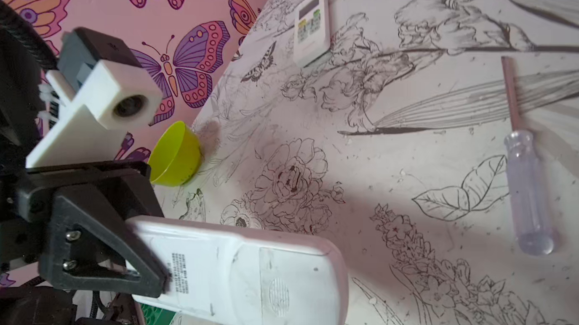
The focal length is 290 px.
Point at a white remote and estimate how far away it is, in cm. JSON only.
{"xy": [313, 37], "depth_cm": 38.9}
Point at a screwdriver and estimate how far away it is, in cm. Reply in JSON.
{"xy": [524, 165], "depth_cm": 17.9}
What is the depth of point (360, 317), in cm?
21.4
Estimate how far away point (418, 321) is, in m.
0.189
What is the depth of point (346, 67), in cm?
34.6
